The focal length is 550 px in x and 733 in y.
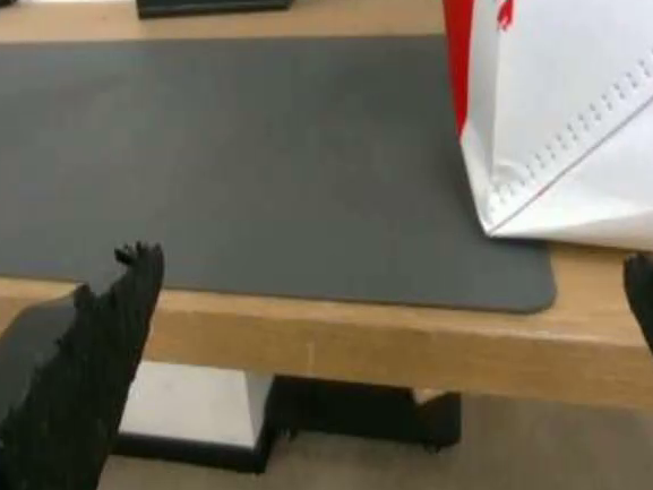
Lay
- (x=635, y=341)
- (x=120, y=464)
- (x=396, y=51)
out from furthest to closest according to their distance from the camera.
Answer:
(x=120, y=464) > (x=396, y=51) > (x=635, y=341)

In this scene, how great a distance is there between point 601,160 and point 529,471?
121.7 centimetres

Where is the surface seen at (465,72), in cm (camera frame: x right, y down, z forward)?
(6.3, -5.8, 24.7)

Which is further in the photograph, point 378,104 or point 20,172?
point 378,104

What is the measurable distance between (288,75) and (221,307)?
0.278m

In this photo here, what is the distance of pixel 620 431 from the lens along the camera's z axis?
134.9 centimetres

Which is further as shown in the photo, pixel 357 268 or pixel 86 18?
pixel 86 18

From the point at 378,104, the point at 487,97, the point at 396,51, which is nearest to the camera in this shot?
the point at 487,97

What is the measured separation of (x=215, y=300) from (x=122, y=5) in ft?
2.382

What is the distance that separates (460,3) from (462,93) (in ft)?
0.098

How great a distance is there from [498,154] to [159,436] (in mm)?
1306

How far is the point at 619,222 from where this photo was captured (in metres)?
0.213

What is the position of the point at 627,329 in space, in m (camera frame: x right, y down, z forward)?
(0.110, 0.023, 0.196)

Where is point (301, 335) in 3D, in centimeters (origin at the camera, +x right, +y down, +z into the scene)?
(-1.0, 2.8, 22.1)

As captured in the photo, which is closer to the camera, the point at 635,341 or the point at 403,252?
the point at 635,341

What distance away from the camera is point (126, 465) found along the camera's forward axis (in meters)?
1.366

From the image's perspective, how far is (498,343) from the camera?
0.666ft

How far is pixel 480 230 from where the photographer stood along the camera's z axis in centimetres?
25.3

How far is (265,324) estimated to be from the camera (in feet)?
0.732

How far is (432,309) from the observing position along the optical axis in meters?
0.215

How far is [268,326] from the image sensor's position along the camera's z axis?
8.79 inches

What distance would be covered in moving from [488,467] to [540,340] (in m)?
1.200

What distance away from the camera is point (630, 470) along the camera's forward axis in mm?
1268
